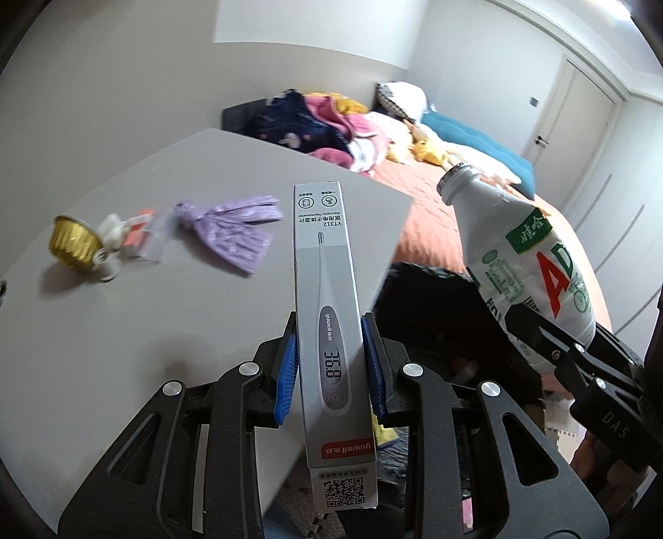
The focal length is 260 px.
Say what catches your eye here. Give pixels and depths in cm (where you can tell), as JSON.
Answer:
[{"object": "grey table", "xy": [124, 332], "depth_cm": 17.7}, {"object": "purple bag", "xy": [236, 232], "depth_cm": 27.6}, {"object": "gold foil cup", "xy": [73, 245]}, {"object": "long white thermometer box", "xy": [327, 299], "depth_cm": 10.7}]

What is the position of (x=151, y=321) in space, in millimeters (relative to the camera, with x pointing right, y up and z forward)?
(-172, -54, 193)

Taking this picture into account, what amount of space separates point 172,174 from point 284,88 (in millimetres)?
533

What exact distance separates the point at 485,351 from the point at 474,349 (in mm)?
33

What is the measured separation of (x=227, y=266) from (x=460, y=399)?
0.246 m

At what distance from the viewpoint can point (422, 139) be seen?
1.424 meters

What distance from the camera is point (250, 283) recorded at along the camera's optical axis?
24.8cm

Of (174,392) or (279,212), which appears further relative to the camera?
(279,212)

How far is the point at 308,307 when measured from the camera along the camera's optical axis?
10.6 centimetres

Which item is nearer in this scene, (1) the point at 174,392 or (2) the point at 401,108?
(1) the point at 174,392

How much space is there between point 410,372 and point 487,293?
88mm

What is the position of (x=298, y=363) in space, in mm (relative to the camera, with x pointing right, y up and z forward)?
(-14, -39, 95)

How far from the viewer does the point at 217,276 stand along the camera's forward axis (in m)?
0.245

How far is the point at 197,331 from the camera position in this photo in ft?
0.661

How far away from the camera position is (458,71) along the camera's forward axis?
1887mm

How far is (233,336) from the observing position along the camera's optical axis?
0.208 metres

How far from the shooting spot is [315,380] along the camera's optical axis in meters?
0.091

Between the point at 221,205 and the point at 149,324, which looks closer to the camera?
the point at 149,324
